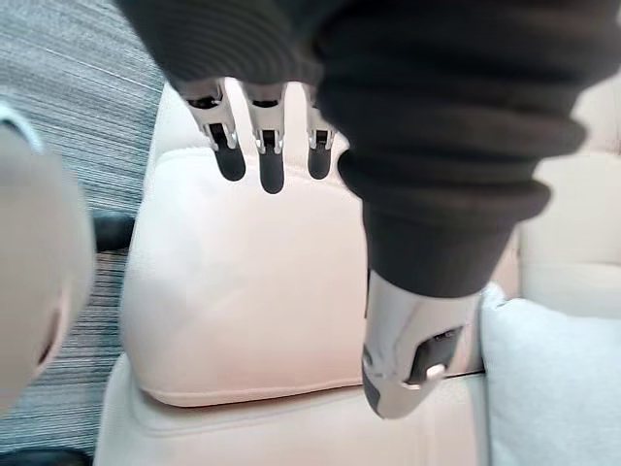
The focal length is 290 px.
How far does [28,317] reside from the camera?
0.482ft

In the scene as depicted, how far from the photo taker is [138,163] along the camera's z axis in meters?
0.556

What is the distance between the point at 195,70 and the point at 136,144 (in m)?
0.594

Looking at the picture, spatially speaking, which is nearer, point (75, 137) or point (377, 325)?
point (377, 325)

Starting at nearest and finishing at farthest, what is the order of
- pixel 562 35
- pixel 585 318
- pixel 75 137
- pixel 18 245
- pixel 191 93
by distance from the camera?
pixel 562 35
pixel 191 93
pixel 18 245
pixel 585 318
pixel 75 137

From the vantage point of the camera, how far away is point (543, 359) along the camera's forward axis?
372mm

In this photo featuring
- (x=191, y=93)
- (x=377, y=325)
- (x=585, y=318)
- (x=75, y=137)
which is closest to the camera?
(x=377, y=325)

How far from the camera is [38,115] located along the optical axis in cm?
48.4

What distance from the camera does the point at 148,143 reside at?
0.566m

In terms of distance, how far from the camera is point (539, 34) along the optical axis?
4.3 centimetres

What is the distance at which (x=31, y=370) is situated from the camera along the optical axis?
0.568 feet

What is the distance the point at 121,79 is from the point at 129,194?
22.0cm

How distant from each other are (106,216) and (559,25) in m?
0.624

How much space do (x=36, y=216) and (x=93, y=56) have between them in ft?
1.794

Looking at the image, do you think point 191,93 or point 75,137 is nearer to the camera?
point 191,93

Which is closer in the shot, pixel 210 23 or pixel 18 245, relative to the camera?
pixel 210 23

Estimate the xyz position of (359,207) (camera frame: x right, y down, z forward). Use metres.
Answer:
(0.037, -0.030, 0.266)

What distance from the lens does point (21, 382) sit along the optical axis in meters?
0.170

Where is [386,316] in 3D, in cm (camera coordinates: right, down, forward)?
(1.6, 1.8, 7.0)

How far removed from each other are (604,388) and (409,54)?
0.459m

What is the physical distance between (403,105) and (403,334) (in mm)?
50

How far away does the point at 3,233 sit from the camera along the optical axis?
0.131 metres

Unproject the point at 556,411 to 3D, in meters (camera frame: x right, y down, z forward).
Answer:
(0.286, 0.205, 0.351)
